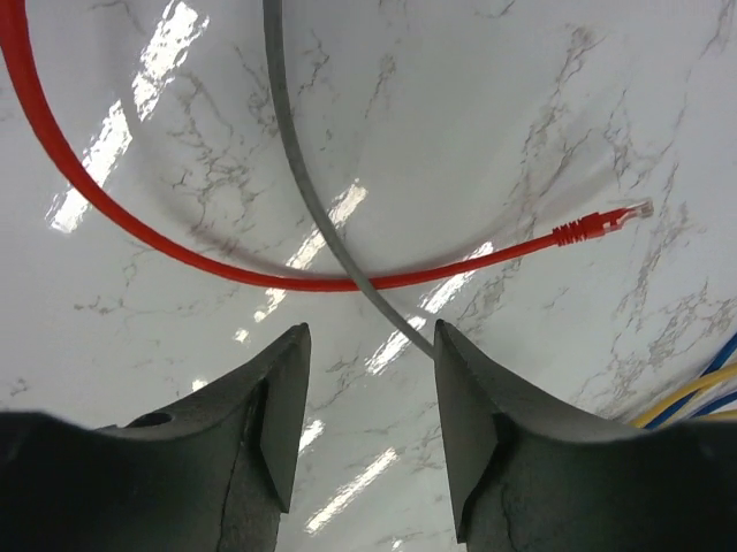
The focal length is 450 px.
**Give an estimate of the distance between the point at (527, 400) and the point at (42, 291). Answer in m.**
Approximately 0.201 m

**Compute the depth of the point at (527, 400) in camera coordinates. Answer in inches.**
Approximately 3.3 in

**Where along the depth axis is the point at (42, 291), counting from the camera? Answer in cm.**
Approximately 19.0 cm

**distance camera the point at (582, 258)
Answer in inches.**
Approximately 10.1 in

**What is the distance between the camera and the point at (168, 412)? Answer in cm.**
Approximately 8.0 cm

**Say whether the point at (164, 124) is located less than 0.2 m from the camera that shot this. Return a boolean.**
True

